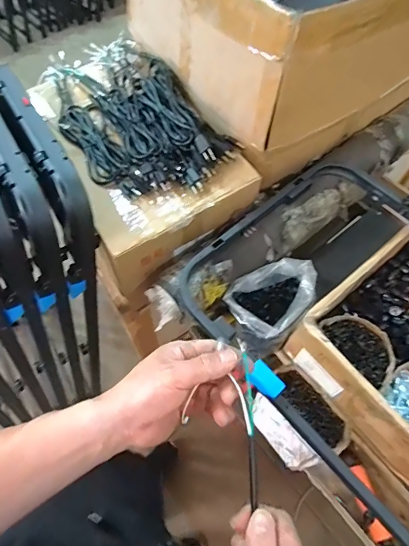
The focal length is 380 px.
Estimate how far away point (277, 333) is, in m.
0.742
